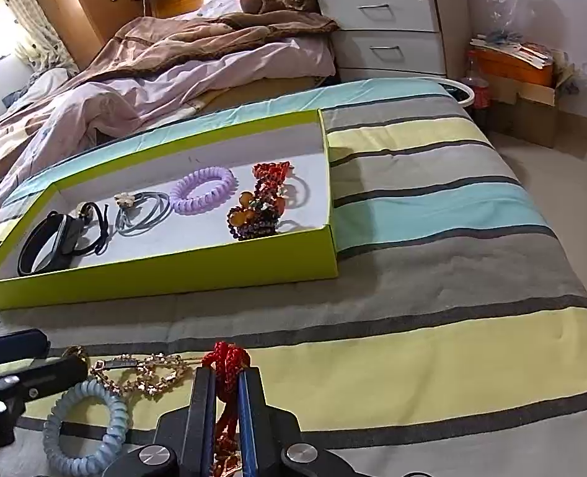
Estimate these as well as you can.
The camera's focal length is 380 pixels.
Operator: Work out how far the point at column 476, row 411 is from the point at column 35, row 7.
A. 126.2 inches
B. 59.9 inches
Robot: A. 126.2 inches
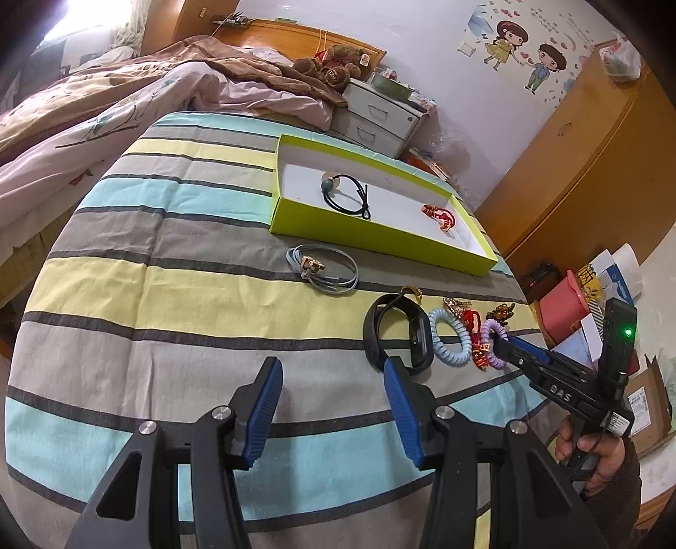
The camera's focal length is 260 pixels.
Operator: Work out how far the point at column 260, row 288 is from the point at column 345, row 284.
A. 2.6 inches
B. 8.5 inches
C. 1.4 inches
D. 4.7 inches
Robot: A. 2.6 inches
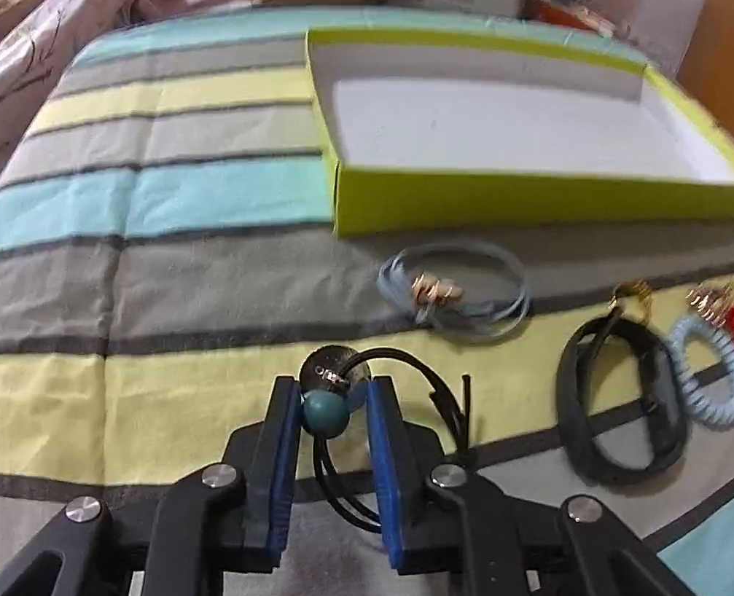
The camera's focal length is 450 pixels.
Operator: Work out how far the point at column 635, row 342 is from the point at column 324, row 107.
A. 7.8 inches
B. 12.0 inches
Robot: A. 7.8 inches
